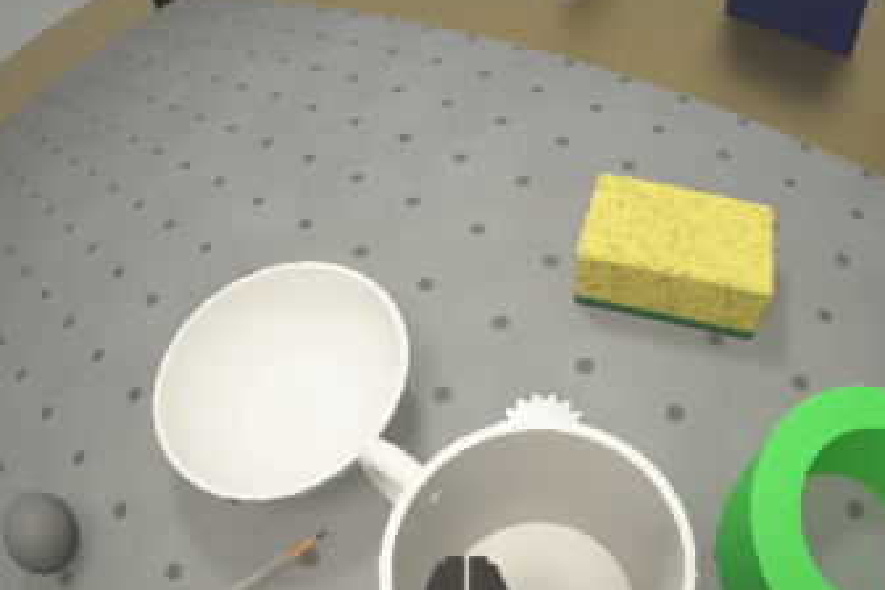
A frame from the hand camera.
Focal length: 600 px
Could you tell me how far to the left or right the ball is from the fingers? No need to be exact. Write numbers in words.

Left by twenty centimetres

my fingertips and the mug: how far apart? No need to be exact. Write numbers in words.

Nine centimetres

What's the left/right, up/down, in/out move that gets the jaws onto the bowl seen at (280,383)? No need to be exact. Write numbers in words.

Left by ten centimetres, up by one centimetre, forward by fifteen centimetres

